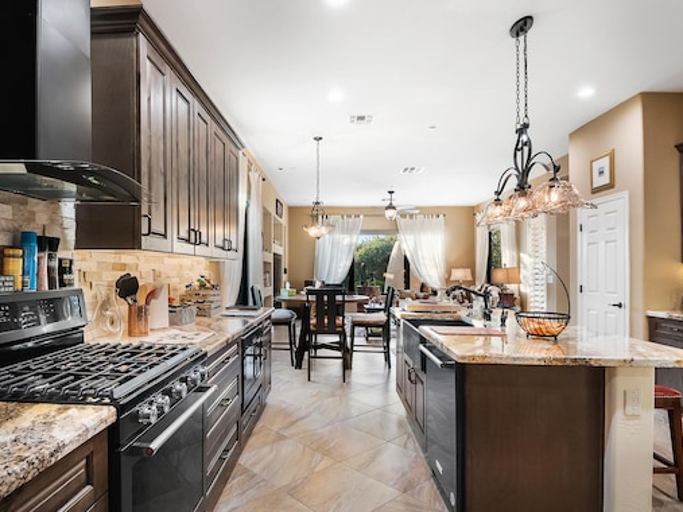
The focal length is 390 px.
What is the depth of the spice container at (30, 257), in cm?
152.1
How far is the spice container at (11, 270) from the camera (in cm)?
146.1
